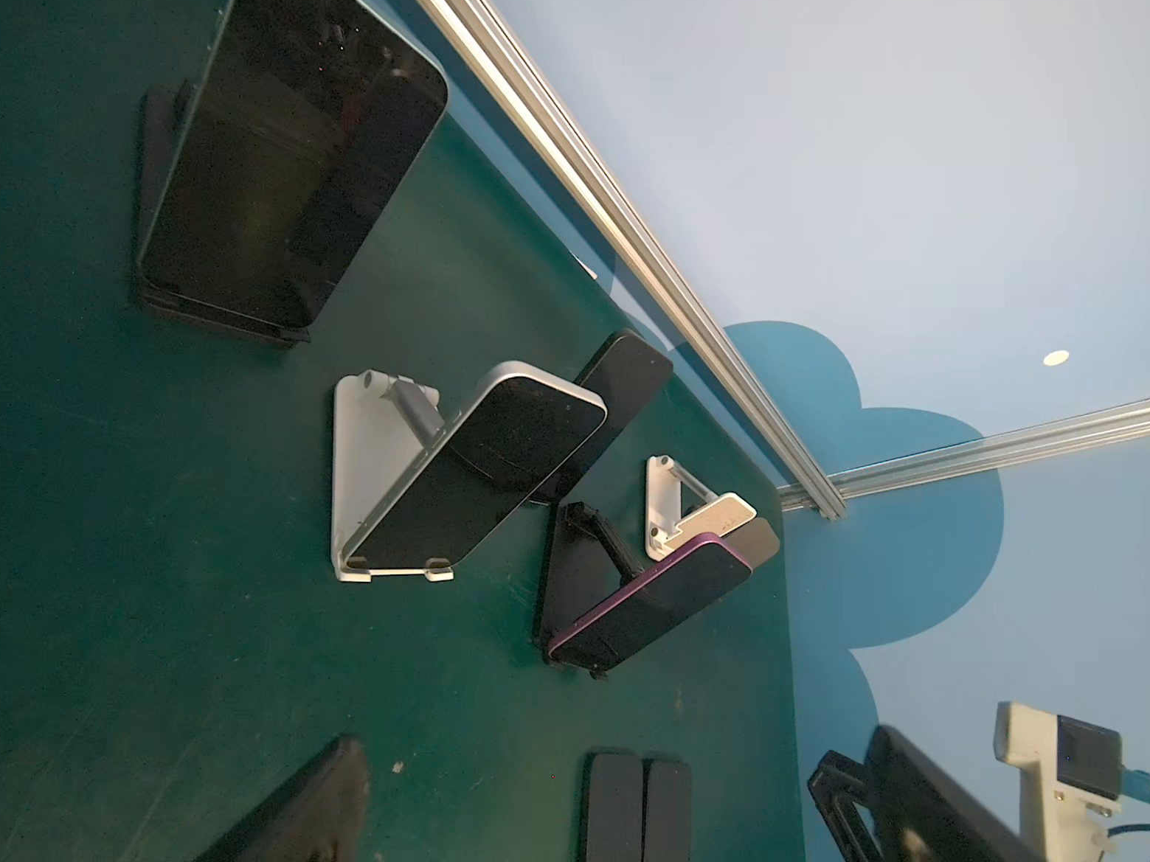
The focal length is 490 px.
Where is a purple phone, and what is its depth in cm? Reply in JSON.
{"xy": [682, 583], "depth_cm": 32.9}
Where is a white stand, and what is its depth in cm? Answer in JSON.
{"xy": [383, 433], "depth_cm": 29.4}
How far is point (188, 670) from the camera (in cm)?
21.1
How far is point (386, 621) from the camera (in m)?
0.283
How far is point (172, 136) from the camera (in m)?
0.245
